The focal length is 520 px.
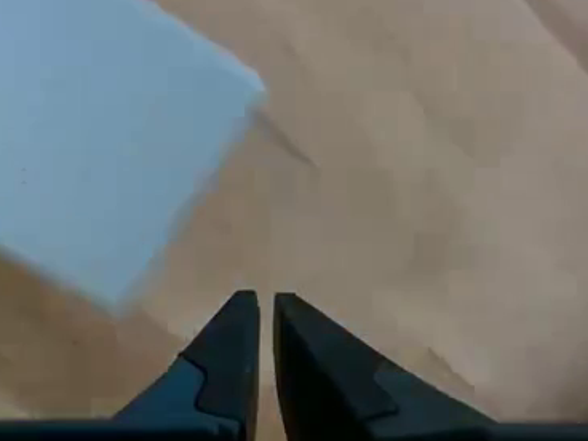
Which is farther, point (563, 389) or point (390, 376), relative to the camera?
point (563, 389)

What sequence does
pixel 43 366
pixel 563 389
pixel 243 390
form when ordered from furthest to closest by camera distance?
pixel 563 389 → pixel 43 366 → pixel 243 390

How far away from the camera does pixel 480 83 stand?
15.1 centimetres

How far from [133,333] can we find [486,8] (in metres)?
0.131

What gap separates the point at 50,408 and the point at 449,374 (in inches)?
4.79

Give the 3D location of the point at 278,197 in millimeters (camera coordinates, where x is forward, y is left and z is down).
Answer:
(144, 5, -6)

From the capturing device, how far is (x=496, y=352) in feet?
0.560

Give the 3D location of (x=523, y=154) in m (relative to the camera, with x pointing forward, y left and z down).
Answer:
(0.158, -0.064, -0.019)

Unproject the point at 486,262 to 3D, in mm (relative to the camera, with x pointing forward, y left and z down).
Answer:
(163, -56, 13)

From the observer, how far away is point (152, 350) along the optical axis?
5.70 inches

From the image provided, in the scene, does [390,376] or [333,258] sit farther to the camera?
[333,258]

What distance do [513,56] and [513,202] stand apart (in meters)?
0.041

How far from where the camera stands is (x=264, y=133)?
14.0 cm

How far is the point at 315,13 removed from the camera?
0.448 ft

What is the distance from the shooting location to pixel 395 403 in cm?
6.3

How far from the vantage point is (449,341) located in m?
0.166

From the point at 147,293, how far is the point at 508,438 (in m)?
0.118

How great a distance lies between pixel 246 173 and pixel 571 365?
0.123 metres

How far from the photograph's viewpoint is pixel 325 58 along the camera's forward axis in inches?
5.49

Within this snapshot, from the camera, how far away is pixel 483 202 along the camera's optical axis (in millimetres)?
159

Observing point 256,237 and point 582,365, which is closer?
point 256,237

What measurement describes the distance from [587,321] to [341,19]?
0.398ft

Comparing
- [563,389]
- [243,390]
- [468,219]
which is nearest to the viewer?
[243,390]
